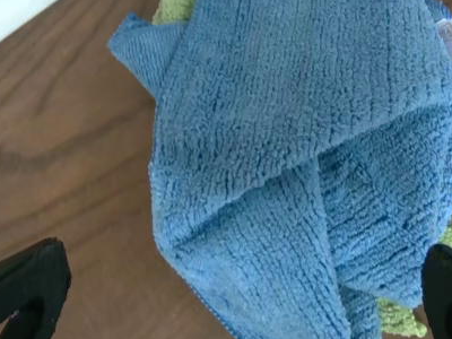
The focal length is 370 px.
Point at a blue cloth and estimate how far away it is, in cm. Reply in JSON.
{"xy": [321, 116], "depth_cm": 14.9}
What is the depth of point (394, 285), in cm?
15.3
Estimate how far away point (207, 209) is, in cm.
15.1
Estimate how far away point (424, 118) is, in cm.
15.9
